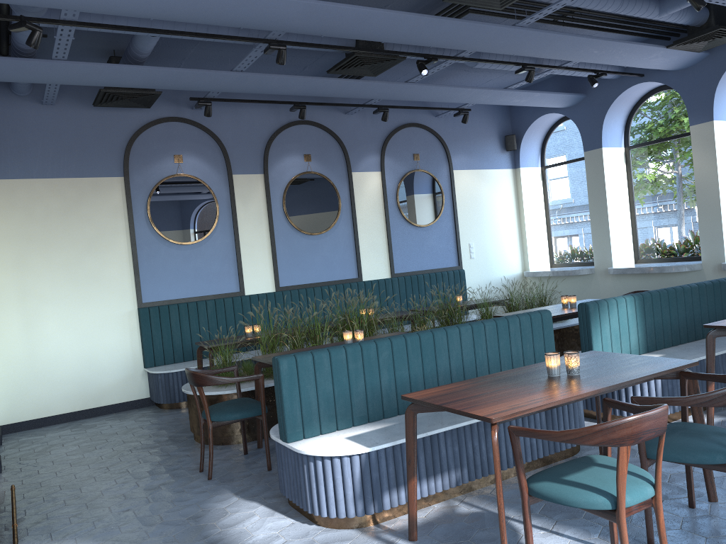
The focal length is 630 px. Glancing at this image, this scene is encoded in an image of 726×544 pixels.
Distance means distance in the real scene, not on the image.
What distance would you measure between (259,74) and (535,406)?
4.93 meters

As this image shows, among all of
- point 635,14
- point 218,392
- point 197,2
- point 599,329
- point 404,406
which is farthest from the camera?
point 635,14

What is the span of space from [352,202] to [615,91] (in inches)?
152

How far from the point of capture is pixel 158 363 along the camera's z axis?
7322 millimetres

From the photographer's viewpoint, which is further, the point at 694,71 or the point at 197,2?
the point at 694,71

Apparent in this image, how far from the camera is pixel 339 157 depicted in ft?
28.5

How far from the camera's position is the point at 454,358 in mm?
4225

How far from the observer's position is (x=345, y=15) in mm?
5028

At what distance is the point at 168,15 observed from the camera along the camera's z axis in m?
4.61

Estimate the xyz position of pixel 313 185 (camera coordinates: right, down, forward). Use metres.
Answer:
(-0.66, -1.16, 8.46)

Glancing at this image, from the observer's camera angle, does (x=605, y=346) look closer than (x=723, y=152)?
Yes

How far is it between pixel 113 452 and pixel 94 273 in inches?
93.7

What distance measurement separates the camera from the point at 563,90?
366 inches

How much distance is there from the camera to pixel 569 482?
2.57 metres

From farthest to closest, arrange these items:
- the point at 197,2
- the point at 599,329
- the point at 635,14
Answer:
the point at 635,14
the point at 599,329
the point at 197,2

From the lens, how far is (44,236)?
6841 mm

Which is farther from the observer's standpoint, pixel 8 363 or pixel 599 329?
pixel 8 363

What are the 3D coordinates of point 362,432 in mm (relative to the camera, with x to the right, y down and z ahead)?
(-2, 946, 3703)

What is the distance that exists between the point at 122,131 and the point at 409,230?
410cm

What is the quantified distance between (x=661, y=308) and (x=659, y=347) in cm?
33

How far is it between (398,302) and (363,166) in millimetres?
1986

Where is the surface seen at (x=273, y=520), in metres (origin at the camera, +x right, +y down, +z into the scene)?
(-0.52, 1.45, 3.66)

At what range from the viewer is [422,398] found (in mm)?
3100
